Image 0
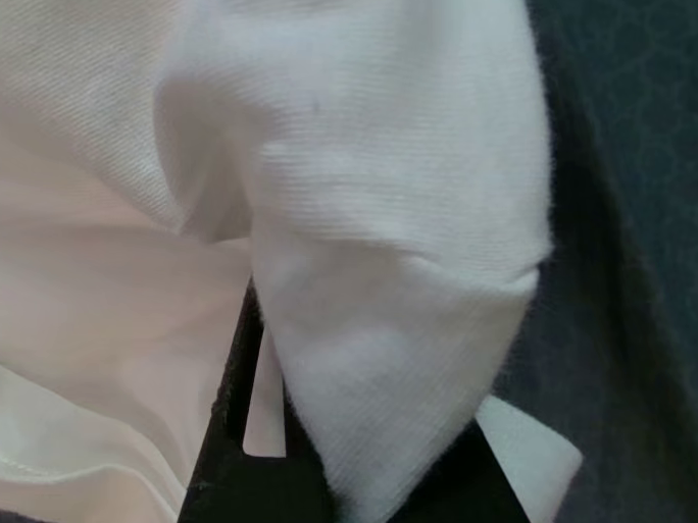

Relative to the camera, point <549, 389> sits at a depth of 6.5 inches.
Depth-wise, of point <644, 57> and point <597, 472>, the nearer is point <644, 57>.
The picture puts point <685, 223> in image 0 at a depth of 5.8 inches.
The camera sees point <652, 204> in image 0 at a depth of 5.8 inches.
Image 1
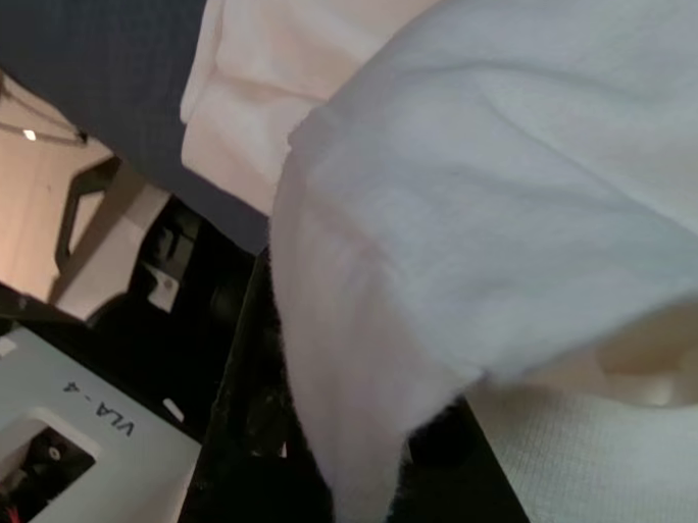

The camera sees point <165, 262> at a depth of 30.8 inches.
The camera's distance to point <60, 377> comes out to 16.4 inches.
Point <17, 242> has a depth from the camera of 47.8 inches.
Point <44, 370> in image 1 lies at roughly 16.4 inches from the camera.
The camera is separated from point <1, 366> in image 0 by 6.6 inches.
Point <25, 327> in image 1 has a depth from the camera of 17.5 inches.
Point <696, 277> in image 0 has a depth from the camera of 5.9 inches.
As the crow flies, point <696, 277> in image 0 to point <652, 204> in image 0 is 0.7 inches.
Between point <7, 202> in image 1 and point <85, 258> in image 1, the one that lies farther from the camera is point <7, 202> in image 1.
